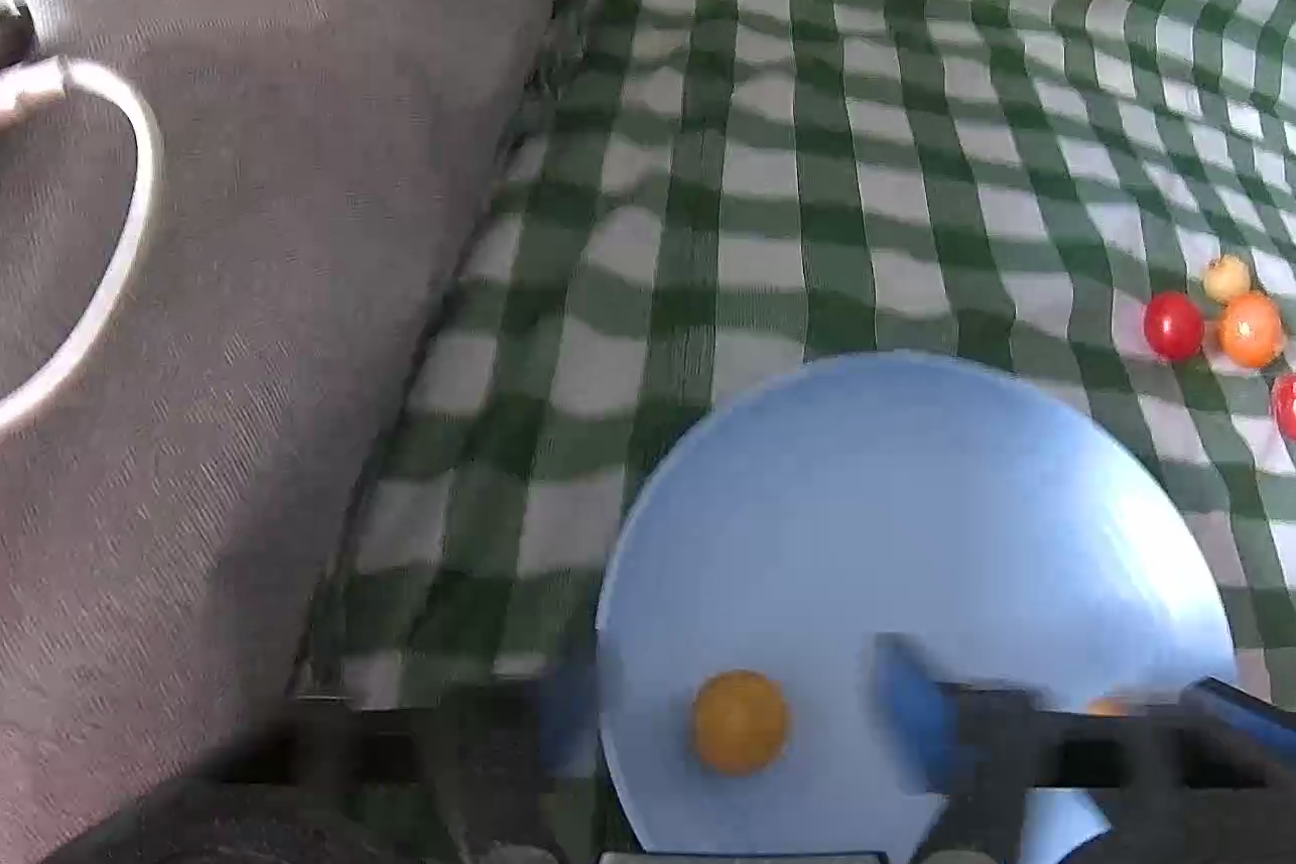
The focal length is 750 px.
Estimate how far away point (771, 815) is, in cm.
17.5
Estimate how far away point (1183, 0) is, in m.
0.385
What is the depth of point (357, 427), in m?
0.179
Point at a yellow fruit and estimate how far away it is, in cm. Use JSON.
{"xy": [741, 722], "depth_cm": 17.1}
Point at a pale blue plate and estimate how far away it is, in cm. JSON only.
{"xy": [917, 500], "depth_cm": 22.6}
